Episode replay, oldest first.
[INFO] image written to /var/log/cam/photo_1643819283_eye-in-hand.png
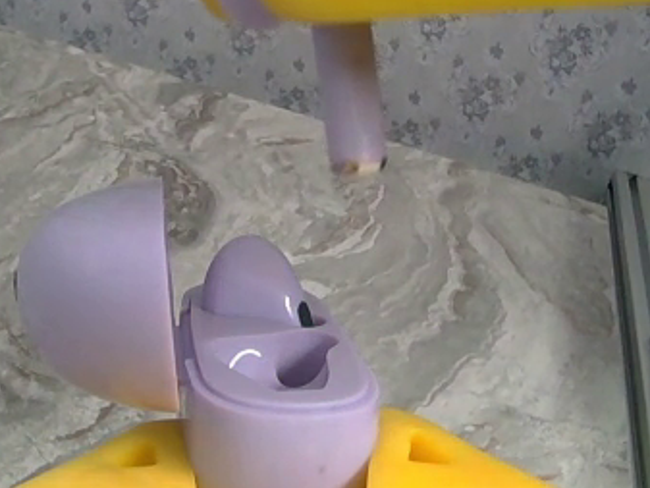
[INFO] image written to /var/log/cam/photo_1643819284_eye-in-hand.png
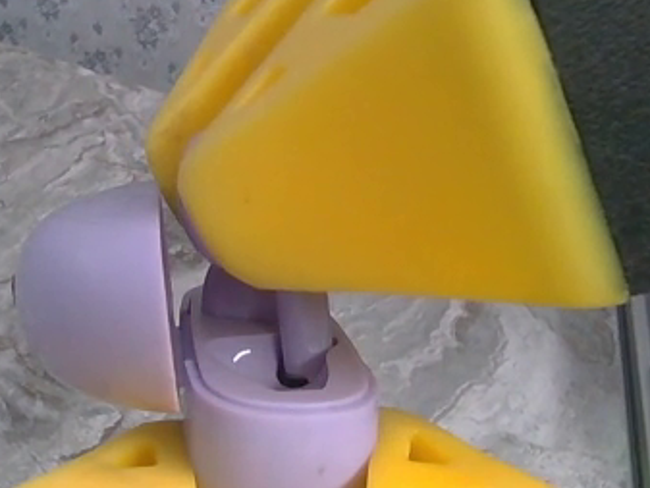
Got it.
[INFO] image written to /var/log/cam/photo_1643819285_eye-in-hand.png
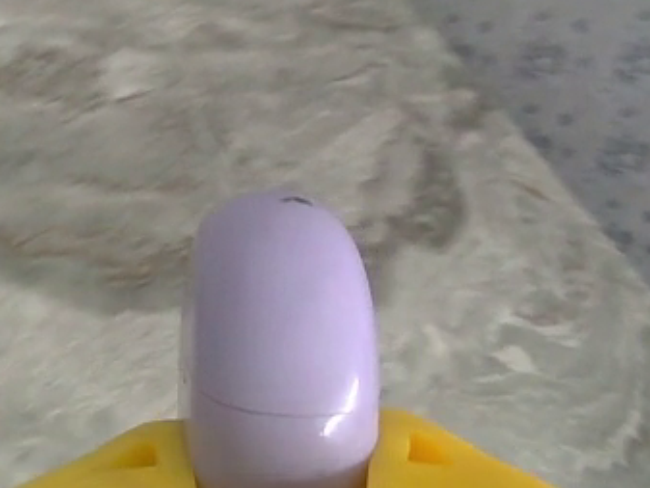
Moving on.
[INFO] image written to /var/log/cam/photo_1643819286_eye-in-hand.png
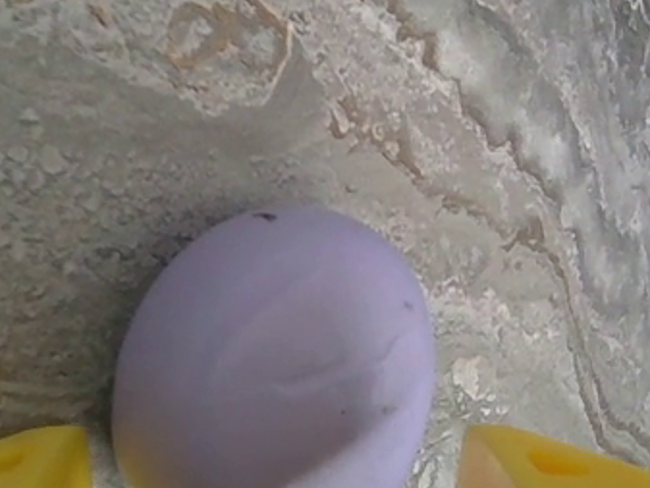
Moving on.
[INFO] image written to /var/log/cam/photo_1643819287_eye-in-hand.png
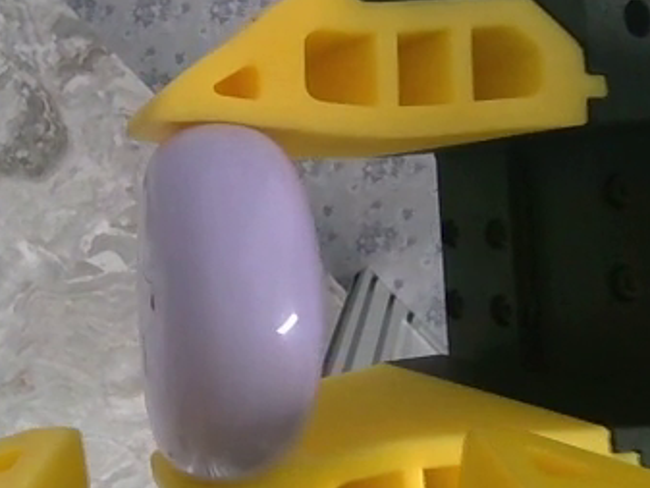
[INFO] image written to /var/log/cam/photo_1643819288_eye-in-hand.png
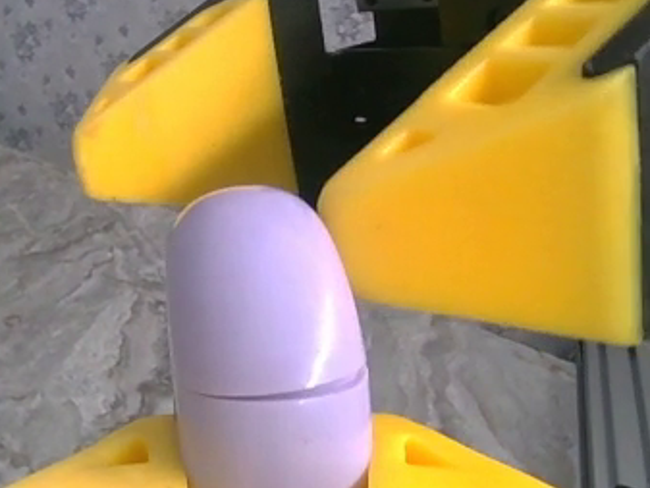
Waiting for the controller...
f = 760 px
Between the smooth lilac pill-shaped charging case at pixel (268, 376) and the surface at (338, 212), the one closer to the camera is the smooth lilac pill-shaped charging case at pixel (268, 376).
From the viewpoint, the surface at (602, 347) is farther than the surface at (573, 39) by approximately 25.9 inches.
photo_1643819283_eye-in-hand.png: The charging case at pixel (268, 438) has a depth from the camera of 2.9 inches.
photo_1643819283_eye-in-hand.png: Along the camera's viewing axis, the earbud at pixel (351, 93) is 2.9 inches out.
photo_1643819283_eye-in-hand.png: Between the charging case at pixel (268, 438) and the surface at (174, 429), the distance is 0.6 inches.
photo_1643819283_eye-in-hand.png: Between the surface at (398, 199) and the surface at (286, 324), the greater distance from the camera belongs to the surface at (398, 199).
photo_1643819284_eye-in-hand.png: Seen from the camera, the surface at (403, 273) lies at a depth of 2.8 inches.
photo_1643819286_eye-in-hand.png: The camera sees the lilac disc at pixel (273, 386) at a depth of 3.6 inches.
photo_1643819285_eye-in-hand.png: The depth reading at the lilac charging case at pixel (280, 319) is 3.1 inches.
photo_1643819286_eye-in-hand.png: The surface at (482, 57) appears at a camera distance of 5.7 inches.
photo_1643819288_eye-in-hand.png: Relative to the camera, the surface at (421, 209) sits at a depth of 3.6 inches.
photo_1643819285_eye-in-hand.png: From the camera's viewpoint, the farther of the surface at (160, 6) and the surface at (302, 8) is the surface at (302, 8).
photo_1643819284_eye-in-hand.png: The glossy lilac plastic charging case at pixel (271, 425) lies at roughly 2.9 inches from the camera.
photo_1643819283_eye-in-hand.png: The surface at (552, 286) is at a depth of 21.7 inches.
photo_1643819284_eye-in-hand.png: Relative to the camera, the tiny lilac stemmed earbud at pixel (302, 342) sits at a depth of 3.2 inches.
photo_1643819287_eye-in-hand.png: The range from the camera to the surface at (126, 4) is 30.6 inches.
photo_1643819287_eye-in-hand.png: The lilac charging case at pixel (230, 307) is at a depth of 3.3 inches.
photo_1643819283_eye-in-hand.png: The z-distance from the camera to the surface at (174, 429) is 3.3 inches.
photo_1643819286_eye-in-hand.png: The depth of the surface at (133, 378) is 3.5 inches.
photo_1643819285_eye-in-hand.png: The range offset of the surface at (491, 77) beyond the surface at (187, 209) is 14.0 inches.
